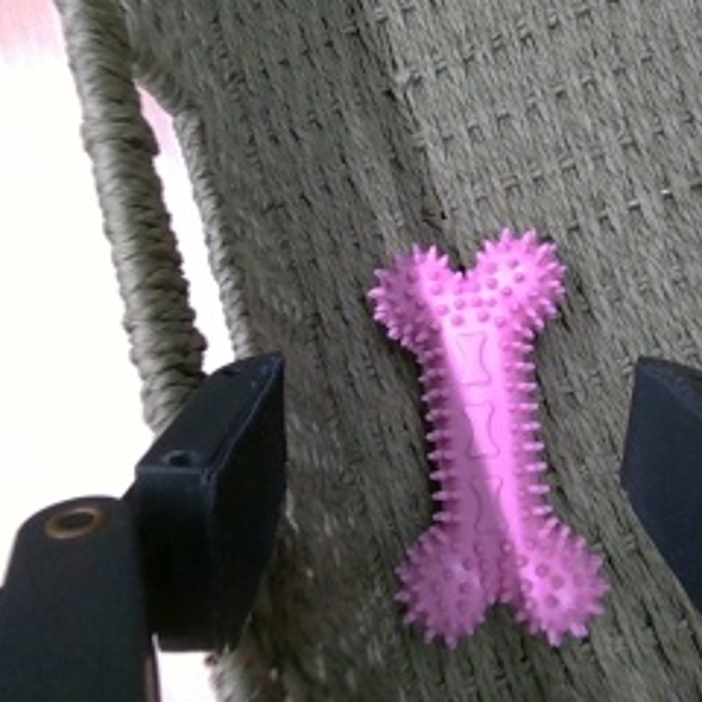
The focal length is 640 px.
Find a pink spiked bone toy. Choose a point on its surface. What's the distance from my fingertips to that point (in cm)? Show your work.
Where the fingertips would meet: at (444, 387), depth: about 11.2 cm
Pink spiked bone toy: at (489, 440), depth: about 17.8 cm
Forward = object depth - fingertip depth = 17.8 - 11.2 = 6.6 cm
Right of the fingertips: about 1.8 cm
Down from the fingertips: about 1.9 cm
Straight-line distance = sqrt(forward^2 + right^2 + down^2) = sqrt(6.6^2 + 1.8^2 + 1.9^2) = 7.1 cm
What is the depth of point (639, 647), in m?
0.190
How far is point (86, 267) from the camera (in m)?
0.247
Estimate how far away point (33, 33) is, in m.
0.269
